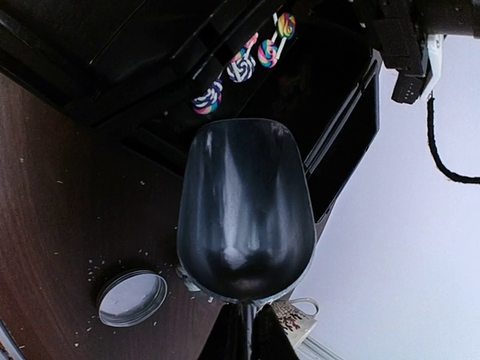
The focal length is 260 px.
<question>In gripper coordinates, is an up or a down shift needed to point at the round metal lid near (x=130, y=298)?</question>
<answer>down</answer>
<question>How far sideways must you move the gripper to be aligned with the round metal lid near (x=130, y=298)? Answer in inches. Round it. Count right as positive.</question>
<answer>-5</answer>
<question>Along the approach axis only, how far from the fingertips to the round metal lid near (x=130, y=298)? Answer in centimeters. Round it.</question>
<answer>11</answer>
